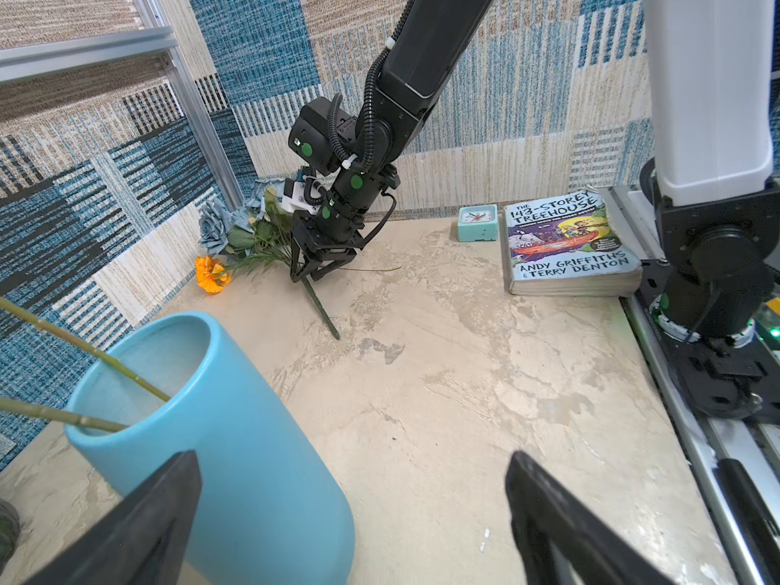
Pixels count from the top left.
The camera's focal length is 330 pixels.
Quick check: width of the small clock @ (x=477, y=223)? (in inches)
around 2.4 in
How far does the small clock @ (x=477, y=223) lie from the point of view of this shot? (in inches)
around 20.9 in
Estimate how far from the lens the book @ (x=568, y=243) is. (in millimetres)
around 437 mm
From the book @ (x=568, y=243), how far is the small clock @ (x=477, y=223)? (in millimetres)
around 133 mm
